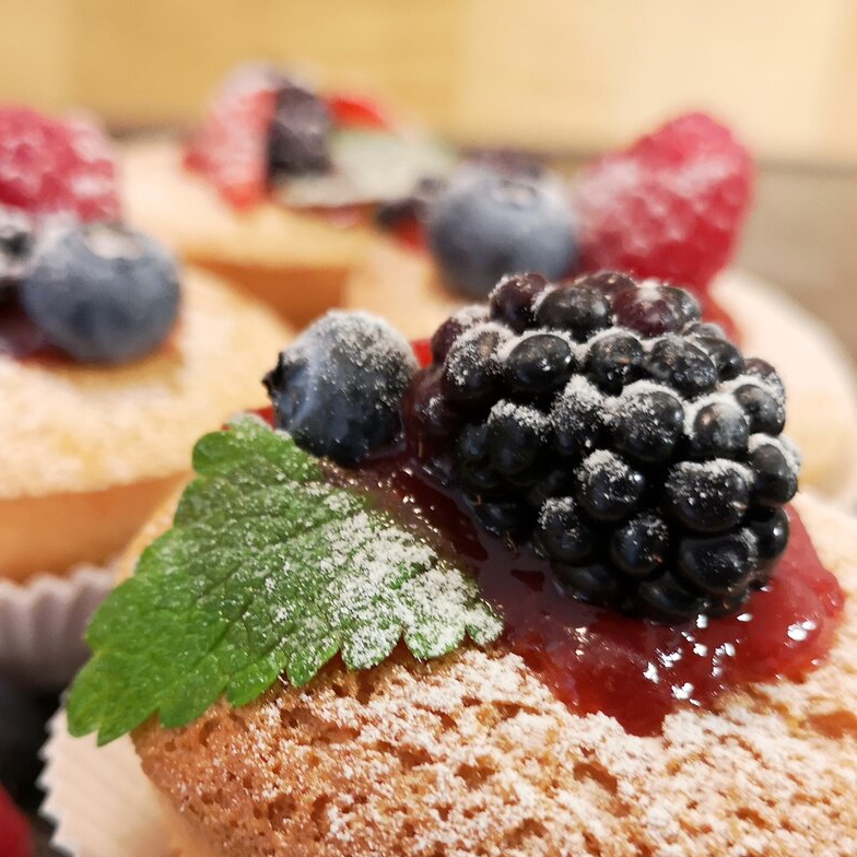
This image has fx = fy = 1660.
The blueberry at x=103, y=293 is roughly 0.015m across.
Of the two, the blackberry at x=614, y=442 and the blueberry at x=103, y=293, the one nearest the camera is the blackberry.
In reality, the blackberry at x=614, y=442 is 0.021m wide.
